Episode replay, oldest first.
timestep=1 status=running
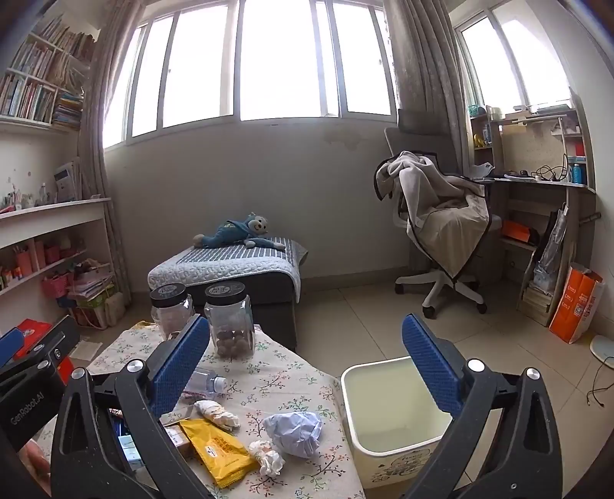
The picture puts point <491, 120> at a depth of 1105mm.
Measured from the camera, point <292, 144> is 1251mm away.
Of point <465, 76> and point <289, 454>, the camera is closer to point <289, 454>.
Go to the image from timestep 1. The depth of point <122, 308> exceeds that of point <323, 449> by 851mm.
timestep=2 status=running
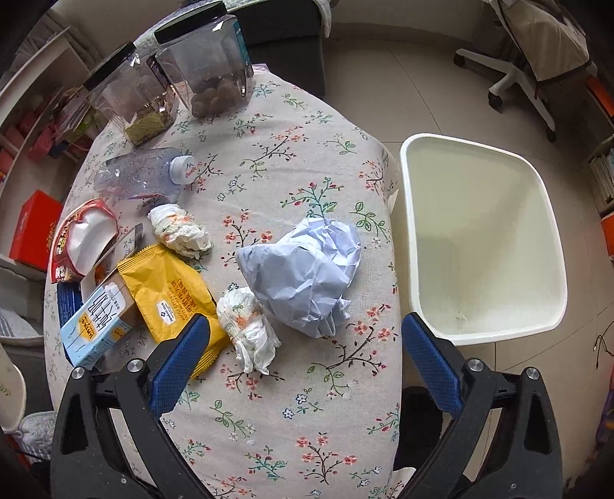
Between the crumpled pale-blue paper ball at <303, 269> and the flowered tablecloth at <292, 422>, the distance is 134mm.
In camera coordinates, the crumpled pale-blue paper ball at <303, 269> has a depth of 125mm.
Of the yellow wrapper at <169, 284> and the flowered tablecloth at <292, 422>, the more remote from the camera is the yellow wrapper.
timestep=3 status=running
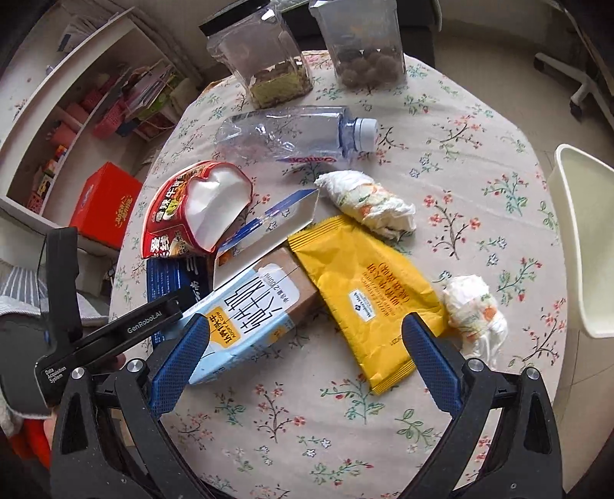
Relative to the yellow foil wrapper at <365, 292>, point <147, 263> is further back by 56mm.
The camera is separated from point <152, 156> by 962mm.
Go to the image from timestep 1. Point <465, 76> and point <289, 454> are 2434mm apart.
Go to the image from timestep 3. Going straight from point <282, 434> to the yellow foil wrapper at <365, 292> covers 143mm.
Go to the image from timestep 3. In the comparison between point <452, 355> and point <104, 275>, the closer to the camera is point <452, 355>.
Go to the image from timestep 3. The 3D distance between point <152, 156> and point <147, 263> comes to 1091mm.
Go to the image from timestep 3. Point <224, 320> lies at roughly 152mm from the camera.
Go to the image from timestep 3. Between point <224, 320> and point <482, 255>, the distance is 200mm.
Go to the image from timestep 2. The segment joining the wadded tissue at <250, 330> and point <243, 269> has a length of 43mm.
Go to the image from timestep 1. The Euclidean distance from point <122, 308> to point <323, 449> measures 1449mm.
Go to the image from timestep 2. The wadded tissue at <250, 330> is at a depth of 149mm.
